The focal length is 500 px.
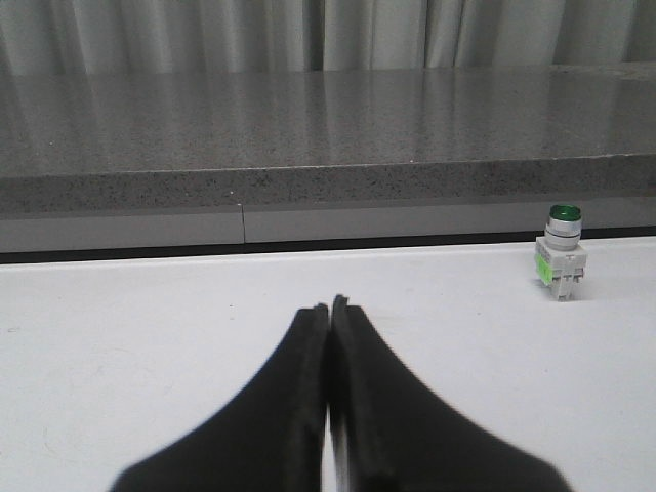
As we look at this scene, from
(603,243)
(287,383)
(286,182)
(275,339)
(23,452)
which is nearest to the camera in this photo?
(287,383)

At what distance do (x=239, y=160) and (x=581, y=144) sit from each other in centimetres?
36.0

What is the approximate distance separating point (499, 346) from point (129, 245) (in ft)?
1.234

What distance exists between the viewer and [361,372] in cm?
8.7

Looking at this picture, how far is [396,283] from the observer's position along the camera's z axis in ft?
1.563

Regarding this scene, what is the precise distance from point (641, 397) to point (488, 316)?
4.74 inches

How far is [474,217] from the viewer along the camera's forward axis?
20.94 inches

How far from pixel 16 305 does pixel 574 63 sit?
116.0 cm

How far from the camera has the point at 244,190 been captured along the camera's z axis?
50.2cm

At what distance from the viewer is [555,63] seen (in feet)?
3.677

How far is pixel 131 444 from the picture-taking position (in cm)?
31.5

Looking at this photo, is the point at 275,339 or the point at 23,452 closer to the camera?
the point at 23,452

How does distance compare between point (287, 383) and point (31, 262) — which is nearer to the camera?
point (287, 383)

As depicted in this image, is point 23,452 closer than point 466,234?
Yes

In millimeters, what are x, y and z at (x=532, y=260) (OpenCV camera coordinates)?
(204, 38, 507)

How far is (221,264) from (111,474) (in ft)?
0.796

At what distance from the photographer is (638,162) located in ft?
1.657

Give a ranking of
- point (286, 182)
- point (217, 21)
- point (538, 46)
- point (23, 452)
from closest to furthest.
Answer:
point (23, 452)
point (286, 182)
point (217, 21)
point (538, 46)

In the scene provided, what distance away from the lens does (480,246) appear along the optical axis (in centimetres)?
53.9

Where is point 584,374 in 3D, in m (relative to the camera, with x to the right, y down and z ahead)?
(0.183, 0.108, 0.362)

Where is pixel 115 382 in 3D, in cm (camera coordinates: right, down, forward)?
(-15.3, 11.4, 36.3)

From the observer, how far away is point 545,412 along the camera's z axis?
1.088ft

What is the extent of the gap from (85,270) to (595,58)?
44.21 inches
